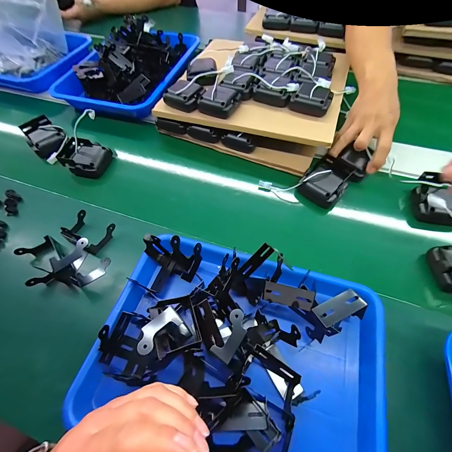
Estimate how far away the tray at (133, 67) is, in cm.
61.3
